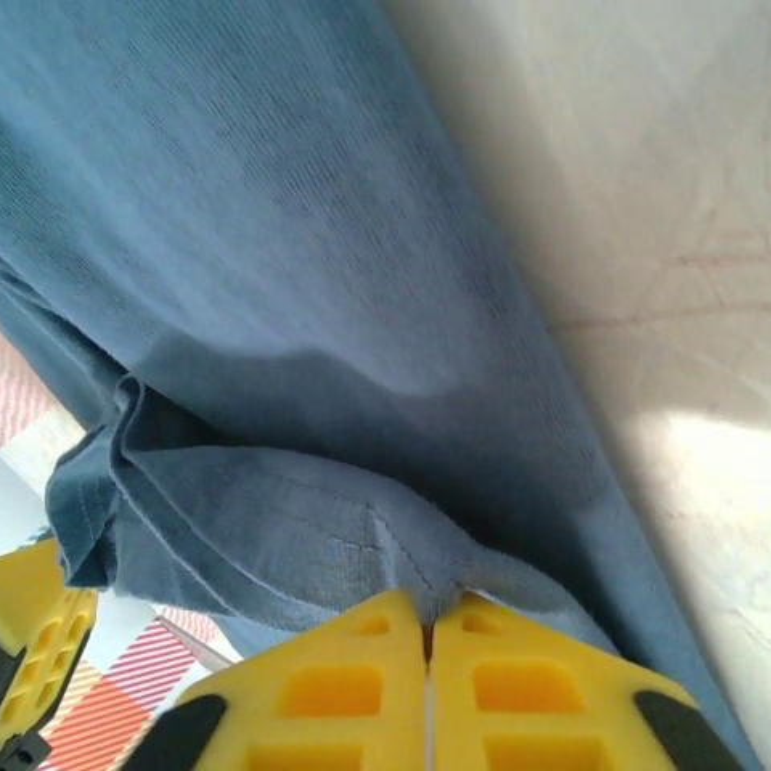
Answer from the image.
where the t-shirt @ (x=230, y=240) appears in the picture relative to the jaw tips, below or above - above
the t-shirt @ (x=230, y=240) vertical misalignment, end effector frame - up by 2 inches
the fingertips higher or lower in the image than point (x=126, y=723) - higher
